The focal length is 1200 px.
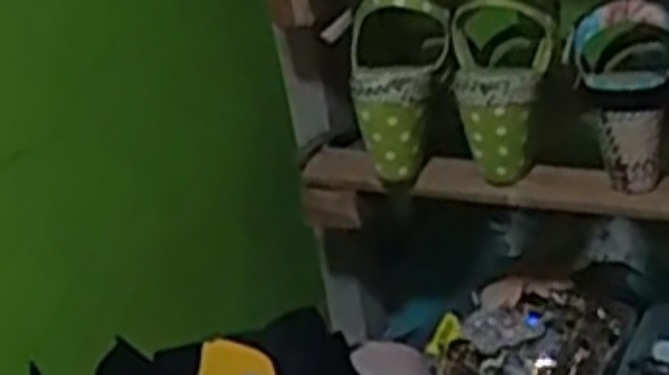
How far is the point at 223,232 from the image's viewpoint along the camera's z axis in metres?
1.011

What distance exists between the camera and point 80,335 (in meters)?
0.867

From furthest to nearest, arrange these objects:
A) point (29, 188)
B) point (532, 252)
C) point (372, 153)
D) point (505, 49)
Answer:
point (532, 252), point (505, 49), point (372, 153), point (29, 188)

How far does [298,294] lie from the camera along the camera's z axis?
1084mm

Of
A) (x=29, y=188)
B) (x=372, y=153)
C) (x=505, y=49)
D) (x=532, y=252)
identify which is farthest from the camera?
(x=532, y=252)

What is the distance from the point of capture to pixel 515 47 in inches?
39.01

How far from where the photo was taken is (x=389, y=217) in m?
1.212

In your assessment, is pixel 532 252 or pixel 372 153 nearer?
pixel 372 153

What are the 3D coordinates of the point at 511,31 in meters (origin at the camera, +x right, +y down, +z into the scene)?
(0.145, -0.127, 0.966)

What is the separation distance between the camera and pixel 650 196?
85.0 centimetres

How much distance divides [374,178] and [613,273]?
13.49 inches

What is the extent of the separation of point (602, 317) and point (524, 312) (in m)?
0.070

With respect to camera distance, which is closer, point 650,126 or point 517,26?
point 650,126

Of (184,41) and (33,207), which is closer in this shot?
(33,207)

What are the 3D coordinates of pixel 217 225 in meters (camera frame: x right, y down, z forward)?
(-0.096, 0.031, 1.002)

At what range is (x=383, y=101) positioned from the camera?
0.854m

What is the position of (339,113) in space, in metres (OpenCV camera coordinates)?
(0.004, -0.062, 0.992)

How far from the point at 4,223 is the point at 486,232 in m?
0.575

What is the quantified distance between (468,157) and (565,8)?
13.6 centimetres

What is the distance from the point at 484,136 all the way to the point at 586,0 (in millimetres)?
122

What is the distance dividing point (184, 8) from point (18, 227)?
0.222 meters

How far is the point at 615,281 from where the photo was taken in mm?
1143

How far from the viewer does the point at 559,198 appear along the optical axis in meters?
0.871
